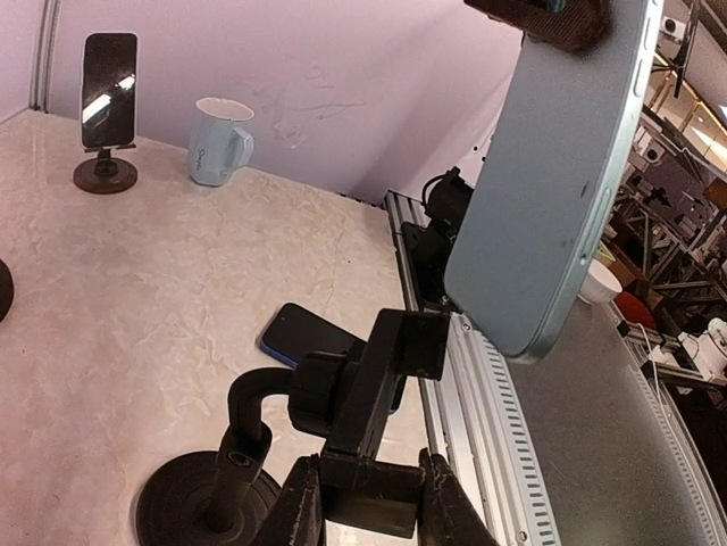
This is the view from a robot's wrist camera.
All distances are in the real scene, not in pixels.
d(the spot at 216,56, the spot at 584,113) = 65.5cm
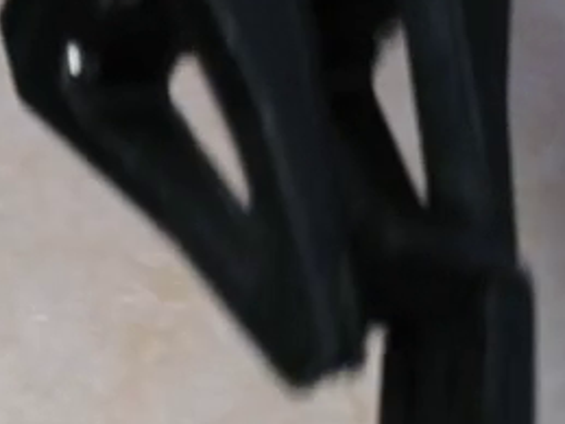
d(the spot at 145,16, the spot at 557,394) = 25.7cm
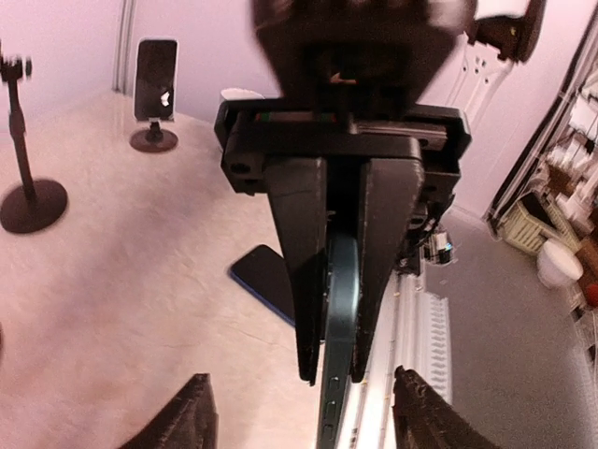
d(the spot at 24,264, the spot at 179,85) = 58.7cm
